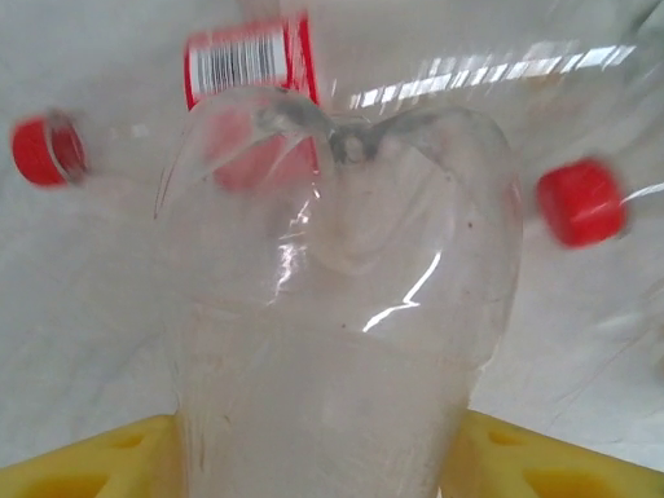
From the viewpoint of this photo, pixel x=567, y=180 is 18 centimetres away.
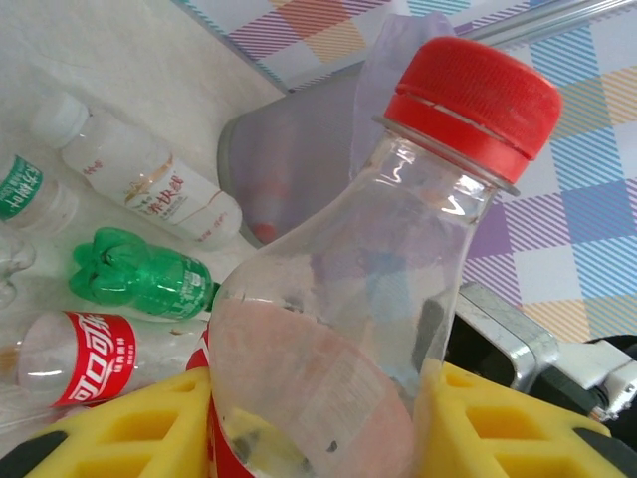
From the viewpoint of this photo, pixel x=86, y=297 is 29 centimetres away.
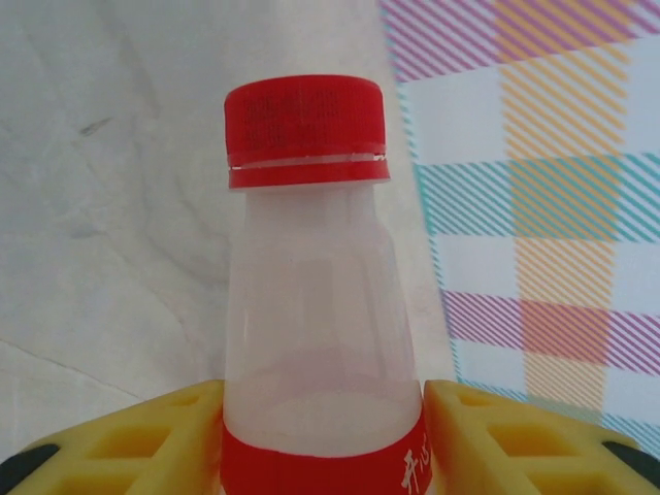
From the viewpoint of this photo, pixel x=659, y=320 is 39 centimetres away.
